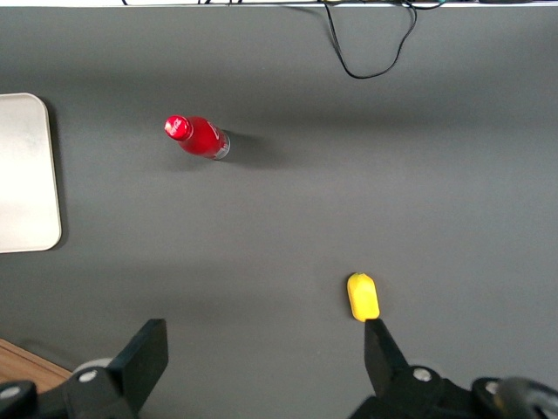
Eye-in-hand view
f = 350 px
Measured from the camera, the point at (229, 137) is 59.8 centimeters away.
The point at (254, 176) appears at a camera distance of 60.4 centimeters.
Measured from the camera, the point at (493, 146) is 59.6 centimeters away.
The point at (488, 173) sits 60.0 centimeters from the camera.
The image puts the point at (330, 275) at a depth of 61.9 centimeters.
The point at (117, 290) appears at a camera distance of 62.9 centimeters.
